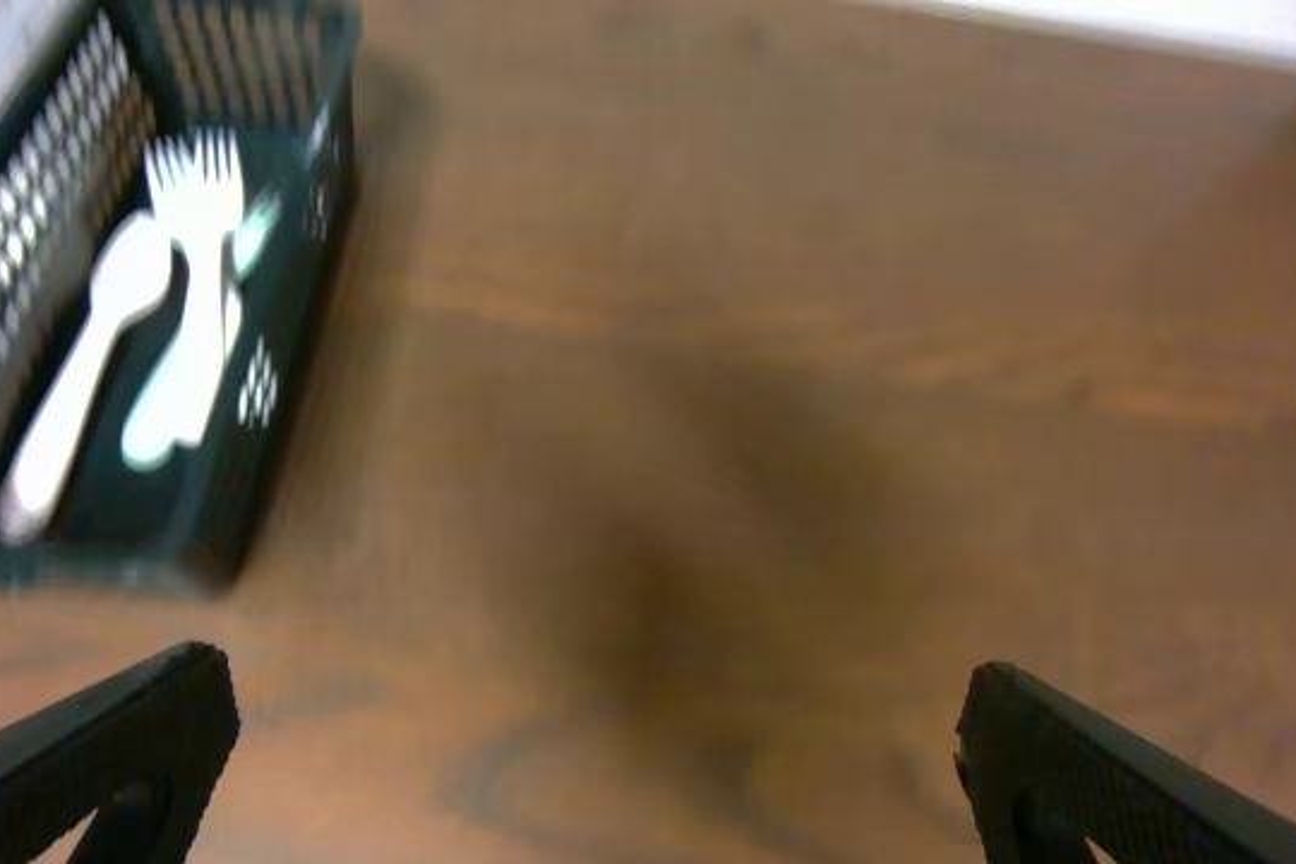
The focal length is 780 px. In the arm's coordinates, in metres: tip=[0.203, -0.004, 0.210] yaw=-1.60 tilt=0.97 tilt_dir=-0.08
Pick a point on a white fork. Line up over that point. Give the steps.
White fork: at (195, 178)
Spot straight below the gripper: (545, 834)
Offset right in the picture ≈ -0.194 m
Offset up in the picture ≈ 0.294 m
Picture right, in the arm's axes = (cos(yaw), sin(yaw)) = (cos(-1.60), sin(-1.60)) = (-0.029, -1.000)
Picture up, in the arm's axes = (-sin(yaw), cos(yaw)) = (1.000, -0.029)
Move = offset right · picture right + offset up · picture up = -0.194 · (-0.029, -1.000) + 0.294 · (1.000, -0.029) = (0.300, 0.185) m
Goal = tip + move = (0.203, -0.004) + (0.300, 0.185) = (0.503, 0.181) m
Distance to move = √(0.300² + 0.185²) = 0.352 m
Lined up before moving (within 0.02 m)? 0.352 ≥ 0.02, so no
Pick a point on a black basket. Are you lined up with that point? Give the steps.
Black basket: at (152, 68)
Spot straight below the gripper: (545, 834)
Offset right in the picture ≈ -0.217 m
Offset up in the picture ≈ 0.341 m
Picture right, in the arm's axes = (cos(yaw), sin(yaw)) = (cos(-1.60), sin(-1.60)) = (-0.029, -1.000)
Picture up, in the arm's axes = (-sin(yaw), cos(yaw)) = (1.000, -0.029)
Move = offset right · picture right + offset up · picture up = -0.217 · (-0.029, -1.000) + 0.341 · (1.000, -0.029) = (0.347, 0.207) m
Goal = tip + move = (0.203, -0.004) + (0.347, 0.207) = (0.550, 0.203) m
Distance to move = √(0.347² + 0.207²) = 0.404 m
Lined up (within 0.02 m)? 0.404 ≥ 0.02, so no
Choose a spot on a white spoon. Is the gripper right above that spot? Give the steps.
White spoon: at (130, 279)
Spot straight below the gripper: (545, 834)
Offset right in the picture ≈ -0.210 m
Offset up in the picture ≈ 0.233 m
Picture right, in the arm's axes = (cos(yaw), sin(yaw)) = (cos(-1.60), sin(-1.60)) = (-0.029, -1.000)
Picture up, in the arm's axes = (-sin(yaw), cos(yaw)) = (1.000, -0.029)
Move = offset right · picture right + offset up · picture up = -0.210 · (-0.029, -1.000) + 0.233 · (1.000, -0.029) = (0.239, 0.203) m
Goal = tip + move = (0.203, -0.004) + (0.239, 0.203) = (0.442, 0.199) m
Distance to move = √(0.239² + 0.203²) = 0.314 m
Lined up (within 0.02 m)? 0.314 ≥ 0.02, so no
